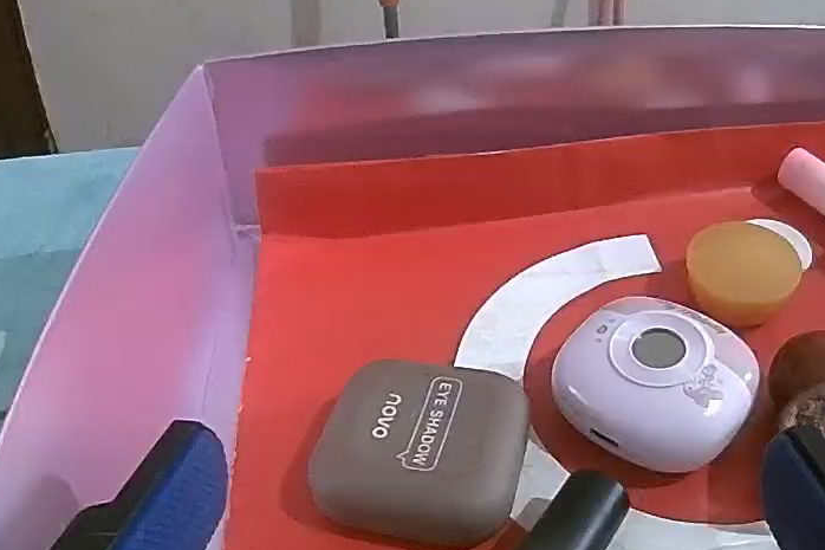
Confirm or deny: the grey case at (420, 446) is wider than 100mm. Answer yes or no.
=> No.
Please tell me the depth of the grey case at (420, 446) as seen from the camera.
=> 162mm.
